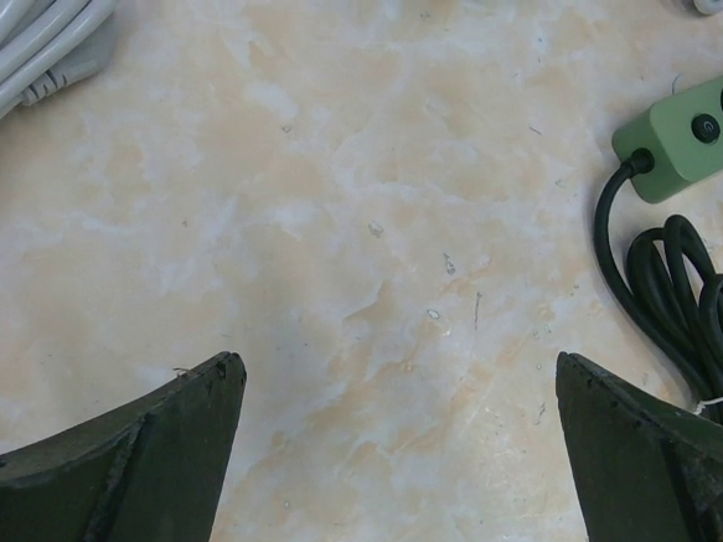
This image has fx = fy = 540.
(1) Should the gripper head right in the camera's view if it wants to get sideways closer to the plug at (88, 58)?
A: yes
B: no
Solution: B
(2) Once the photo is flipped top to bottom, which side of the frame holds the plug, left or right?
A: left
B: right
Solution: A
